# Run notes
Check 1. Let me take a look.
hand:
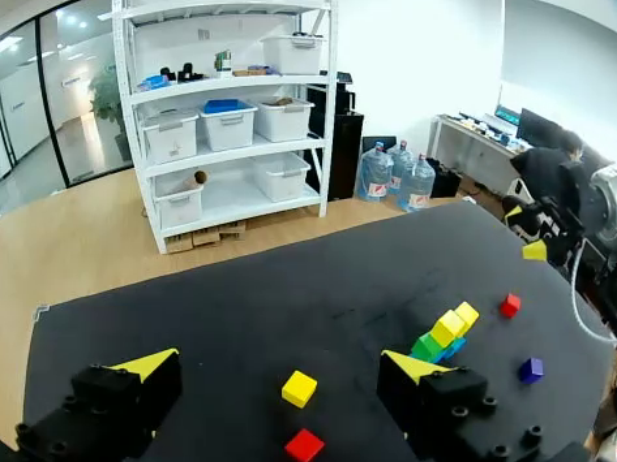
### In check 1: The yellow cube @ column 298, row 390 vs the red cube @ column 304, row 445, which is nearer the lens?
red cube

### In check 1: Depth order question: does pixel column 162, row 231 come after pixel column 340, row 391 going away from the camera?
yep

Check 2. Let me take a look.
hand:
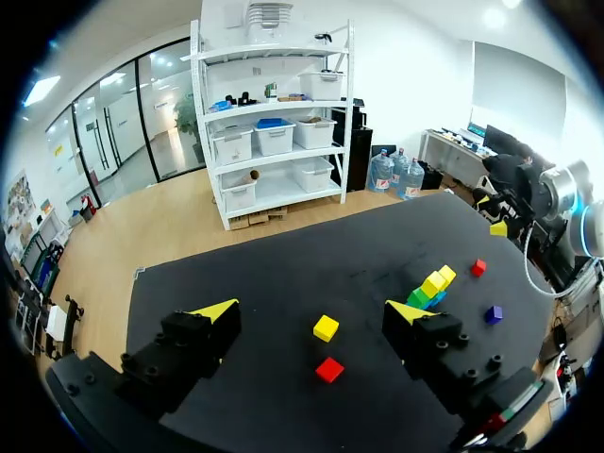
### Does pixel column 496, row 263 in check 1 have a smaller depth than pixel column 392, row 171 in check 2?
yep

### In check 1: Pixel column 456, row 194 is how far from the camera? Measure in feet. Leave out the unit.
7.9

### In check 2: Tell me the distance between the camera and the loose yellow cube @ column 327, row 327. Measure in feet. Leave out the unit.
0.9

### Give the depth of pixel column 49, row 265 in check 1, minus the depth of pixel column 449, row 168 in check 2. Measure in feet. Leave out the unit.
-4.2

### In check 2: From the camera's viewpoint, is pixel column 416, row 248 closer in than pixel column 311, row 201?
yep

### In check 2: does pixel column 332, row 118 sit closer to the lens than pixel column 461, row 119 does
yep

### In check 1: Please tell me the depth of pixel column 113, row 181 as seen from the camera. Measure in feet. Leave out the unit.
7.8

